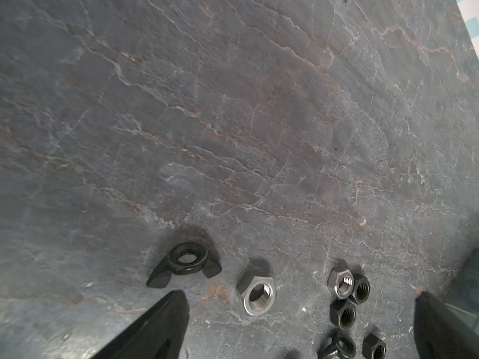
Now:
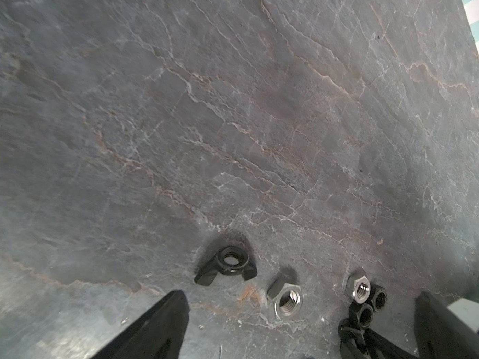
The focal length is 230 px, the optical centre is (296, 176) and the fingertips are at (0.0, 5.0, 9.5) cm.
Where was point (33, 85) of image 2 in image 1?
out of view
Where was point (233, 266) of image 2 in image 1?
[187, 265]
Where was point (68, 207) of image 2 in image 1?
out of view
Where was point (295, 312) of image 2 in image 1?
[271, 306]
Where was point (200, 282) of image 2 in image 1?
[153, 285]
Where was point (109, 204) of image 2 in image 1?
[31, 209]
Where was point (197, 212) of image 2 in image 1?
[143, 208]
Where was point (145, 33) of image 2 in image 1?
[54, 8]
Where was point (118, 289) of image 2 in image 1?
[54, 302]
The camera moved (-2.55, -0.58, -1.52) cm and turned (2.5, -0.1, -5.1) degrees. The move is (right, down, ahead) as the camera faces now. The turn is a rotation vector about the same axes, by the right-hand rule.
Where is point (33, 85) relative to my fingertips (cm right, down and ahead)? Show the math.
Same point in image 1: out of view, so can't triangulate
Depth by eye ≈ 10.8 cm
Right of the camera ≈ -12.4 cm
Down from the camera ≈ -4.0 cm
Offset = (right, down, depth) - fingertips = (-12.4, -4.0, 10.8) - (0.0, 5.0, 9.5) = (-12.4, -9.0, 1.3) cm
If I closed now, would that point be between the fingertips? no
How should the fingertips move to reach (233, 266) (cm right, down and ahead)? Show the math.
Same point in image 1: (187, 265)
Lens distortion: small
Corrected for the turn = (187, 265) rotated by (-2.5, 0.1, 5.1) degrees = (178, 266)
Disparity in x = 178 - 233 = -55 px
Pixels from centre = 178 - 296 = -118 px
Depth = (focal length * move right - pixels from centre * move ahead) / disparity = (230 * (-2.55) - (-118) * (-1.52)) / (-55) = (-586.5 - 179.36) / (-55) = -765.86 / (-55) = 13.9 cm
Right of the camera ≈ -3.8 cm
Down from the camera ≈ 5.1 cm
Offset = (right, down, depth) - fingertips = (-3.8, 5.1, 13.9) - (0.0, 5.0, 9.5) = (-3.8, 0.1, 4.4) cm
If I closed now, would that point be between the fingertips? no
